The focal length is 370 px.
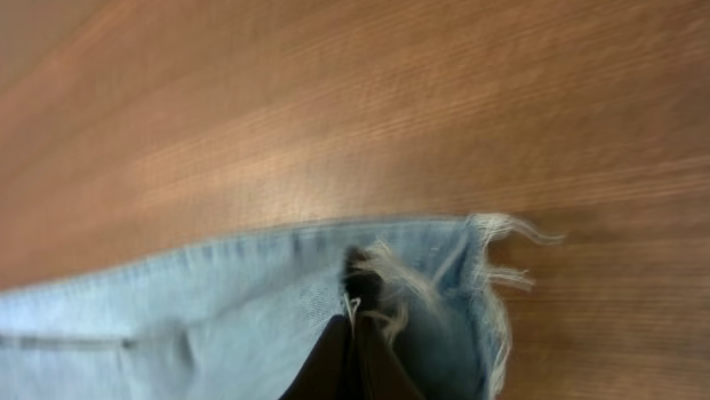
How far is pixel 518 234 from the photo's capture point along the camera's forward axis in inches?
5.79

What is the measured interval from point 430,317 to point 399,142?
0.261 feet

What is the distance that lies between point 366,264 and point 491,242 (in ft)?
0.191

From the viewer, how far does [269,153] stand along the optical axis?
0.210 meters

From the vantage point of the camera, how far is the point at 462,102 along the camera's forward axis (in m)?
0.157

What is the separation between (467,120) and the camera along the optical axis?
15.7cm

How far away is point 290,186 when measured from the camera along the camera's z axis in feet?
0.667

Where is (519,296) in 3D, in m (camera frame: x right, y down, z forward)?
(0.065, 0.038, 0.147)

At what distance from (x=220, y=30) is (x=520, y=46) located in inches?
7.01

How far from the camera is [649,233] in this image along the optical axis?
12.7cm

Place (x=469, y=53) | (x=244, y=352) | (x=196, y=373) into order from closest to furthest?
(x=469, y=53), (x=244, y=352), (x=196, y=373)

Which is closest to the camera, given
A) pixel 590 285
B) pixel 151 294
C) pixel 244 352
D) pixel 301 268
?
pixel 590 285

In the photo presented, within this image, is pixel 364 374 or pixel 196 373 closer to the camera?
pixel 364 374

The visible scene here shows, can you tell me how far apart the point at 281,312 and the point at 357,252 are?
6.0 cm

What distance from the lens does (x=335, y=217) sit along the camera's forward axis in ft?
0.620

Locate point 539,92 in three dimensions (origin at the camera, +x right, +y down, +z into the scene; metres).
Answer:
(0.071, -0.042, 0.143)

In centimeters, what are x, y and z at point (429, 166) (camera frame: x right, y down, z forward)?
(3.3, -1.5, 16.5)

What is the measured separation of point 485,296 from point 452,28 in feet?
0.376

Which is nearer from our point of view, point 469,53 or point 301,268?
point 469,53

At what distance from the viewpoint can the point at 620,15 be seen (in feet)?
0.426

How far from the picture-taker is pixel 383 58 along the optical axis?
0.175 meters

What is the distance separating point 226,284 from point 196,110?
0.114 metres

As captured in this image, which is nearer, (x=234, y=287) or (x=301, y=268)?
(x=301, y=268)
